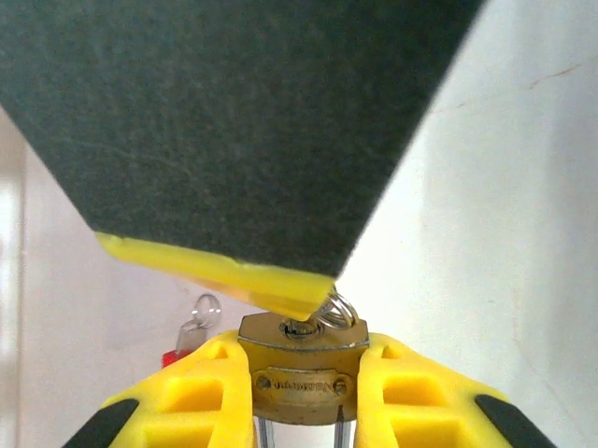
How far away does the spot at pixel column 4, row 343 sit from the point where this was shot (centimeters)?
48.6
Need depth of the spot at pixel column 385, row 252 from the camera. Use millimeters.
167
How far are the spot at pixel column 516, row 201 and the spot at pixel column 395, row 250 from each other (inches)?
2.0
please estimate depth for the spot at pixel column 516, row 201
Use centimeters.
13.5
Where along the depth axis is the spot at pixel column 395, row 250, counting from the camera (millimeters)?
164
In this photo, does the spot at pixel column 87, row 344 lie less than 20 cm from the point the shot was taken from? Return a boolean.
false
